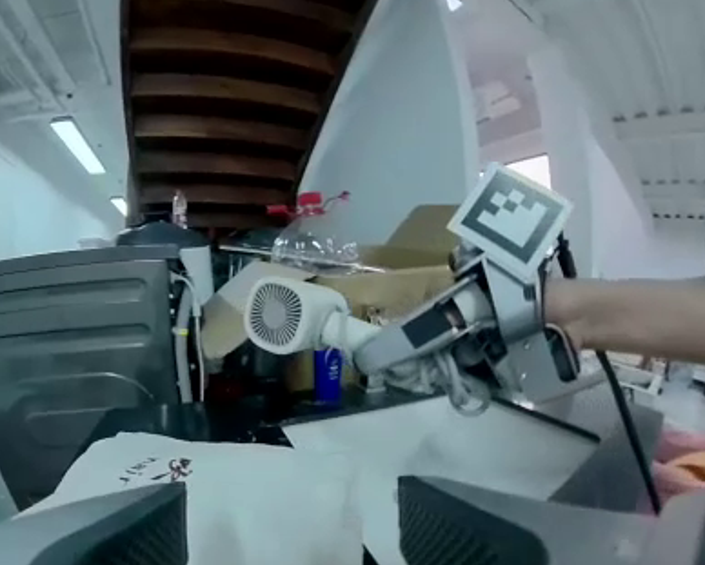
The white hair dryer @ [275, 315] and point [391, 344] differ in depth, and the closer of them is point [391, 344].
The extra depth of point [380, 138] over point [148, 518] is 145 cm.
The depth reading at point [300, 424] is 38 cm.
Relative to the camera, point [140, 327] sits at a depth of 44 cm.
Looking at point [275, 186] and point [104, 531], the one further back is point [275, 186].
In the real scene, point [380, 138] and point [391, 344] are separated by 155 cm, point to point.
